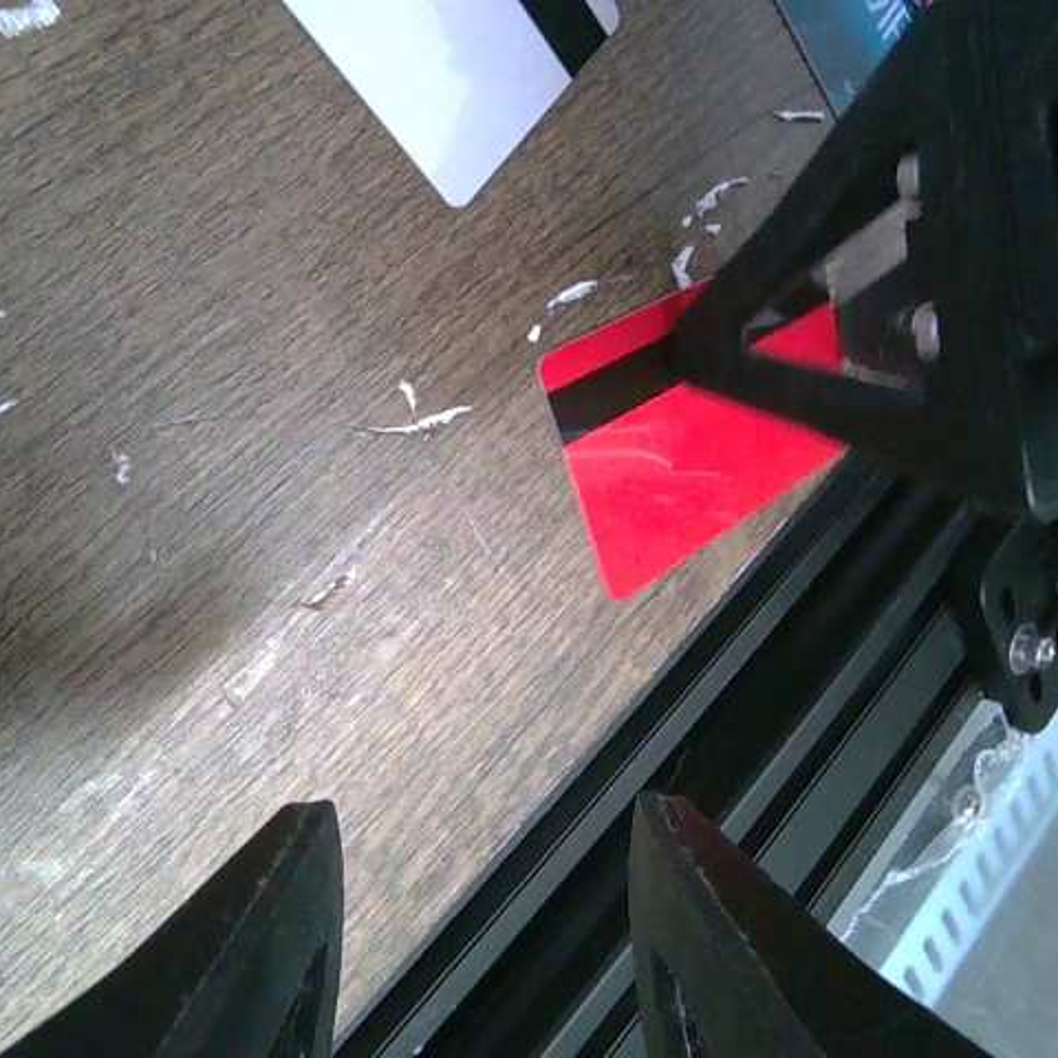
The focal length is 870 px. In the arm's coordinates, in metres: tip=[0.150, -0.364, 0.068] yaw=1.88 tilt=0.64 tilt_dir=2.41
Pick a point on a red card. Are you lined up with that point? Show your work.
Red card: at (673, 461)
Going straight down, the gripper lands at: (295, 706)
Offset right in the picture: about 0.085 m
Offset up in the picture: about 0.038 m
Picture right, in the arm's axes = (cos(yaw), sin(yaw)) = (cos(1.88), sin(1.88)) = (-0.304, 0.953)
Picture up, in the arm's axes = (-sin(yaw), cos(yaw)) = (-0.953, -0.304)
Move = offset right * picture right + offset up * picture up = 0.085 * (-0.304, 0.953) + 0.038 * (-0.953, -0.304) = (-0.062, 0.069) m
Target = tip + move = (0.150, -0.364) + (-0.062, 0.069) = (0.088, -0.295) m
Length of the move = sqrt((-0.062)^2 + 0.069^2) = 0.093 m
Lined up (within 0.02 m)? 0.093 >= 0.02, so no
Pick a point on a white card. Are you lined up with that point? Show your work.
White card: at (457, 76)
Going straight down, the gripper lands at: (295, 706)
Offset right in the picture: about 0.031 m
Offset up in the picture: about 0.106 m
Picture right, in the arm's axes = (cos(yaw), sin(yaw)) = (cos(1.88), sin(1.88)) = (-0.304, 0.953)
Picture up, in the arm's axes = (-sin(yaw), cos(yaw)) = (-0.953, -0.304)
Move = offset right * picture right + offset up * picture up = 0.031 * (-0.304, 0.953) + 0.106 * (-0.953, -0.304) = (-0.110, -0.003) m
Target = tip + move = (0.150, -0.364) + (-0.110, -0.003) = (0.040, -0.367) m
Length of the move = sqrt((-0.110)^2 + (-0.003)^2) = 0.110 m
Lined up (within 0.02 m)? 0.110 >= 0.02, so no
